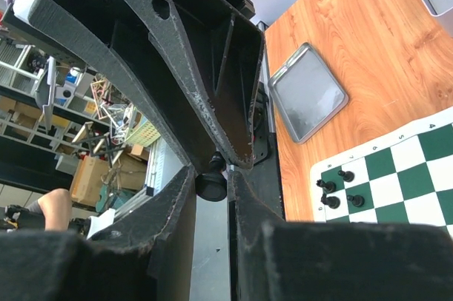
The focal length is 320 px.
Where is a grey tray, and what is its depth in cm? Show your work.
Location: (310, 97)
Endpoints: (278, 110), (331, 73)
Span in the image = √((331 − 278)² + (110 − 73)²) = 65 px
Physical span ≈ 12.1 cm
Distance = focal length × physical span / span in the image = 320 × 12.1 / 65 = 59.6 cm
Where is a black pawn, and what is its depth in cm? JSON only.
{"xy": [347, 174], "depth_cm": 44.1}
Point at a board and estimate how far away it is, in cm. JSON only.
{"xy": [447, 172], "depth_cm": 34.5}
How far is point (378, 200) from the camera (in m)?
0.40
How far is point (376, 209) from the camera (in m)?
0.40
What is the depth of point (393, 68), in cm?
45.3
